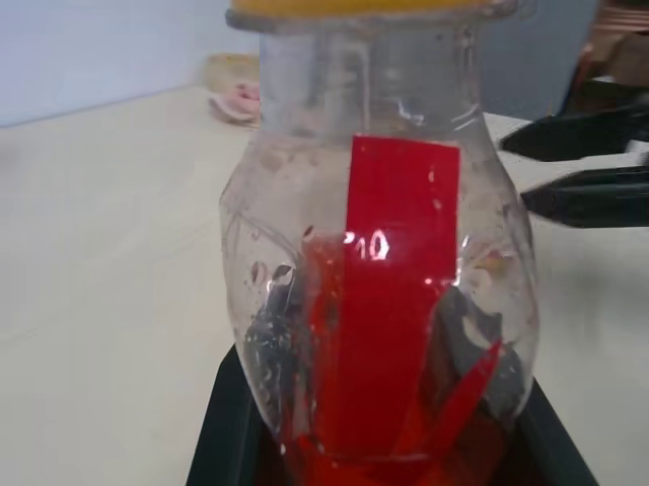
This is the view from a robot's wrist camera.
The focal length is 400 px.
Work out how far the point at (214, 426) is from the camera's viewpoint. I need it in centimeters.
6.2 cm

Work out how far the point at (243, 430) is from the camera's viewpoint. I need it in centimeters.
6.0 cm

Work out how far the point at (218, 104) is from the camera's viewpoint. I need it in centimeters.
59.1 cm

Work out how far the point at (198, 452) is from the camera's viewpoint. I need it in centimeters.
6.0 cm

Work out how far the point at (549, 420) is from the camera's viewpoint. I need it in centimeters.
6.7 cm

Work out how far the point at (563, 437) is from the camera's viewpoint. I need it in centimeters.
6.6 cm

